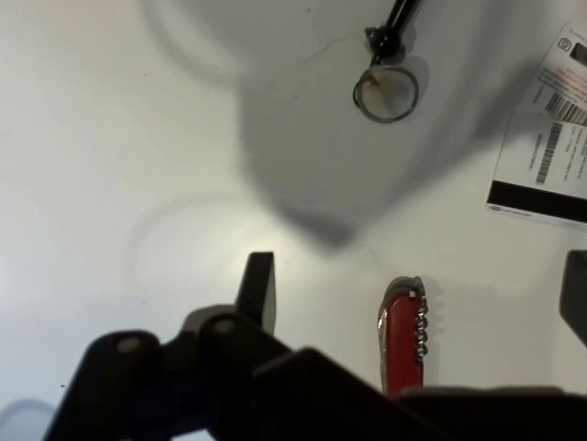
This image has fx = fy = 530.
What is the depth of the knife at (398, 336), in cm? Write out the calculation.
Physical size ≈ 2.6 cm
Edges: (378, 336), (426, 336)
Size in pixels = 426 - 378 = 48 px
Depth = focal length × physical size / size in pixels = 530 × 2.6 / 48 = 28.7 cm
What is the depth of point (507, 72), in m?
0.268
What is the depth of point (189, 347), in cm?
11.5
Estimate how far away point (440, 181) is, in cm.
27.9
